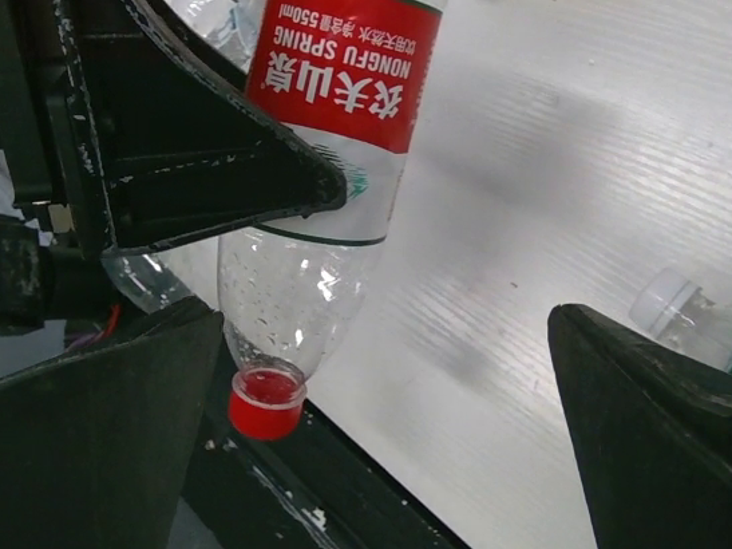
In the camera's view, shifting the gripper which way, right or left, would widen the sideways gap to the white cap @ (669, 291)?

Left

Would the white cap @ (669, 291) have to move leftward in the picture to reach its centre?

Yes

